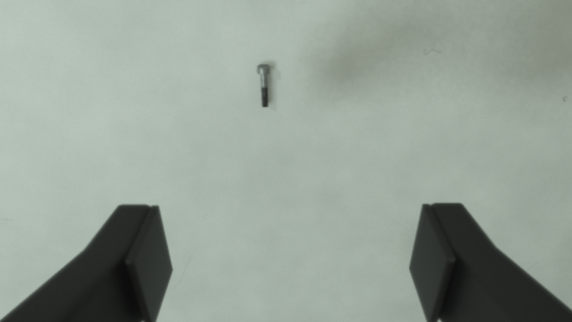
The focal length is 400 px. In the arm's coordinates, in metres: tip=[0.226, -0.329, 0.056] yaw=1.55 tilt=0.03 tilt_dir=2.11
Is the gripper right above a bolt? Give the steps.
Bolt: at (264, 83)
Going straight down, the gripper lands at: (285, 107)
Error right in the picture ≈ -0.008 m
Error up in the picture ≈ 0.013 m
Picture right, in the arm's axes = (cos(yaw), sin(yaw)) = (cos(1.55), sin(1.55)) = (0.021, 1.000)
Picture up, in the arm's axes = (-sin(yaw), cos(yaw)) = (-1.000, 0.021)
Move = error right × picture right + error up × picture up = -0.008 × (0.021, 1.000) + 0.013 × (-1.000, 0.021) = (-0.013, -0.008) m
Goal = tip + move = (0.226, -0.329) + (-0.013, -0.008) = (0.213, -0.337) m
Distance to move = √((-0.013)² + (-0.008)²) = 0.015 m
Lined up (within 0.02 m)? 0.015 < 0.02, so yes
